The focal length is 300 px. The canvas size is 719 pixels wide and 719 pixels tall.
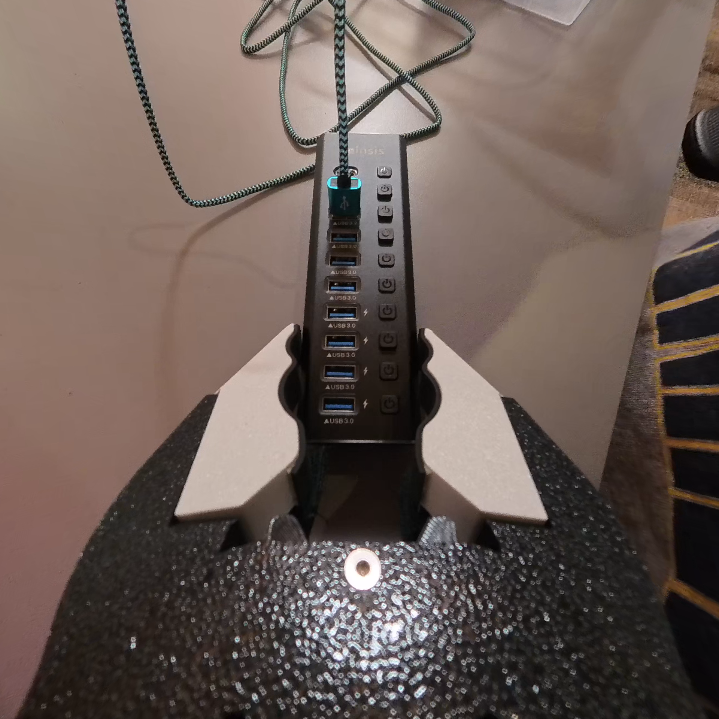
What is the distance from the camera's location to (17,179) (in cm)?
18.3

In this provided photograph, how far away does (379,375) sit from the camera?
12.4 cm

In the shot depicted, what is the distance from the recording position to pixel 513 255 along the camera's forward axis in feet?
0.566

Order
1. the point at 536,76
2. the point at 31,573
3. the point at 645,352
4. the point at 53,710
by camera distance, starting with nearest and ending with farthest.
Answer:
the point at 53,710 < the point at 31,573 < the point at 645,352 < the point at 536,76

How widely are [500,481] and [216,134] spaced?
0.252m

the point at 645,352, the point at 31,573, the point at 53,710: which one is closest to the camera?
the point at 53,710

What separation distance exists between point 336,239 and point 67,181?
0.583 ft

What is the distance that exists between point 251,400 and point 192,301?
0.100 metres

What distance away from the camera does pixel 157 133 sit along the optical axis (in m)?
0.176

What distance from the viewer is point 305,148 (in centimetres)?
19.6

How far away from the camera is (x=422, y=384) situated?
10.6 centimetres

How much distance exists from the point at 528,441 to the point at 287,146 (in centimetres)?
21.9

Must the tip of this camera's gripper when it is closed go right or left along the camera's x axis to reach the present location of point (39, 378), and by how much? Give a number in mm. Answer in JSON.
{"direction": "left", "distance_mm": 154}

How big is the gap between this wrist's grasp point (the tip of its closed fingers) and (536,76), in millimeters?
243

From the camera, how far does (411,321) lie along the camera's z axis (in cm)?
13.4

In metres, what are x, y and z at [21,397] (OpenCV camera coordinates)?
(-0.159, 0.018, 0.142)

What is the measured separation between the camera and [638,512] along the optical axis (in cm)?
13.6

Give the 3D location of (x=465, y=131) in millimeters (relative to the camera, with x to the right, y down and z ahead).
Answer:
(71, -154, 203)

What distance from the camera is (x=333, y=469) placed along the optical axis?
0.135 metres

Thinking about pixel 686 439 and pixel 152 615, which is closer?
pixel 152 615

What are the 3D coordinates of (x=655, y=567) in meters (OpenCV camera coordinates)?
(0.129, 0.090, 0.131)

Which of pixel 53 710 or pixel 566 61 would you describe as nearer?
pixel 53 710

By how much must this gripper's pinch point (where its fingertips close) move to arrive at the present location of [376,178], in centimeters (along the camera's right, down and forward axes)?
(0.9, -7.9, 0.5)

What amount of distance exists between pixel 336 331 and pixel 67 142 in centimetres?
22.7

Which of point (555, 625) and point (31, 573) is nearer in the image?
point (555, 625)

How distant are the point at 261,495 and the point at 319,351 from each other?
0.070m

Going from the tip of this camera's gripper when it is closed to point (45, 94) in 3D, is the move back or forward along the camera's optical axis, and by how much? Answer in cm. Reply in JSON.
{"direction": "forward", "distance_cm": 5.5}
